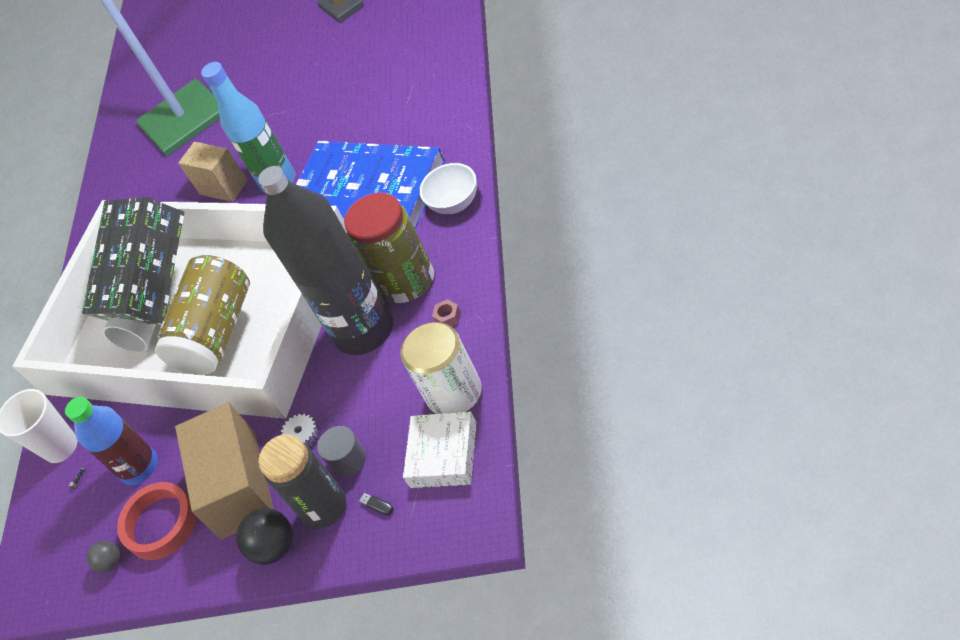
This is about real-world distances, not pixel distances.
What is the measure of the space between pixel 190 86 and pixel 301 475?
91.3 cm

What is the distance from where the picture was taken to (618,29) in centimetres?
312.5

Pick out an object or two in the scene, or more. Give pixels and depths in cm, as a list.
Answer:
- nut (444, 309): 153.4 cm
- box (133, 260): 156.7 cm

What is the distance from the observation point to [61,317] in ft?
5.44

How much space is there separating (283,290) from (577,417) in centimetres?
98.3

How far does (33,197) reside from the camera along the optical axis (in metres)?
3.38

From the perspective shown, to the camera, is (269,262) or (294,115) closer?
(269,262)

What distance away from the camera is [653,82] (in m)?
2.97

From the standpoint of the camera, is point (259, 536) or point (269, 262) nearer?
point (259, 536)

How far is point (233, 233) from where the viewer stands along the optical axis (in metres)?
1.71

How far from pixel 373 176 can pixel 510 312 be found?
3.351 feet

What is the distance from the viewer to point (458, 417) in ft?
4.60

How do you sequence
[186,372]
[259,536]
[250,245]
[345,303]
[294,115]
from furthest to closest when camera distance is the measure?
[294,115], [250,245], [186,372], [345,303], [259,536]

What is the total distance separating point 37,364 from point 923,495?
5.171 ft

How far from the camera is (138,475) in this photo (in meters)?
1.50

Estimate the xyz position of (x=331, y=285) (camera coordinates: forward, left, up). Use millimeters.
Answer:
(1418, 184, 43)

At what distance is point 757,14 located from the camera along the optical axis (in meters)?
3.02

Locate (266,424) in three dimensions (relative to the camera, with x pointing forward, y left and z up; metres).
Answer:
(1.510, 0.281, -0.138)
